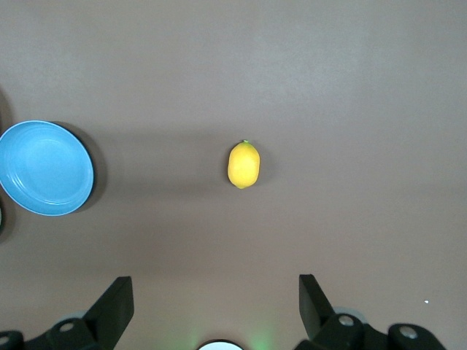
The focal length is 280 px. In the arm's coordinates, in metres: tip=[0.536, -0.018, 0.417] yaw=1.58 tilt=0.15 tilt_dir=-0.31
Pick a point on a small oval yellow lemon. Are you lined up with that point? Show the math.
Small oval yellow lemon: at (244, 160)
Spot straight below the gripper: (236, 157)
Gap right in the image ≈ 0.014 m
Gap up in the image ≈ -0.002 m
Image right, in the arm's axes = (cos(yaw), sin(yaw)) = (cos(1.58), sin(1.58)) = (-0.009, 1.000)
Image up, in the arm's axes = (-sin(yaw), cos(yaw)) = (-1.000, -0.009)
Move = gap right * image right + gap up * image up = 0.014 * (-0.009, 1.000) + (-0.002) * (-1.000, -0.009) = (0.002, 0.014) m
Goal = tip + move = (0.536, -0.018) + (0.002, 0.014) = (0.538, -0.004) m
Length of the move = sqrt(0.002^2 + 0.014^2) = 0.014 m
Lined up (within 0.02 m)? 0.014 < 0.02, so yes
